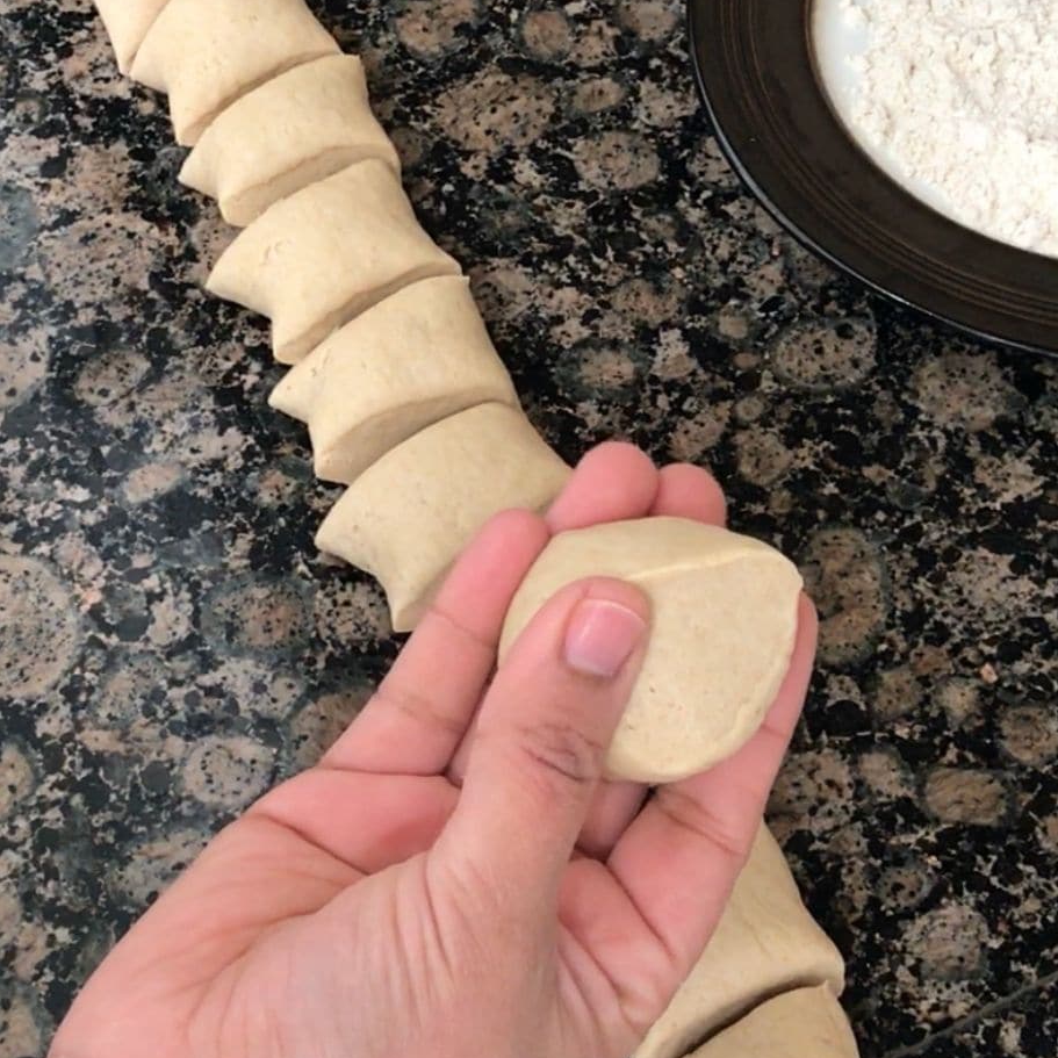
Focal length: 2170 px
The distance from the cut dough piece at (686, 635) to point (957, 208) is 16.7 centimetres.
Weighing point (1000, 590) against the cut dough piece at (686, 635) for camera distance, the nearer is the cut dough piece at (686, 635).
The photo places point (14, 772) at a depth of 49.8 centimetres.
Along the camera's viewing axis, point (761, 905) is 46.8 centimetres out.
